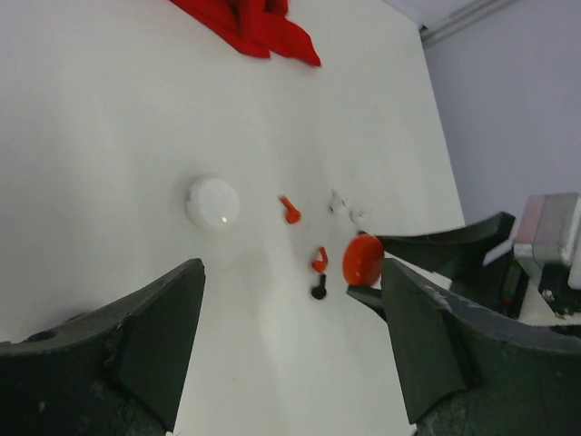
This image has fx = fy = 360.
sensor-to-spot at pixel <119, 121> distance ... 0.270 metres
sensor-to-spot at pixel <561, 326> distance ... 0.215 metres
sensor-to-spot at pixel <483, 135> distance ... 0.780 metres
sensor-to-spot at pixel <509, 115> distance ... 0.741 metres
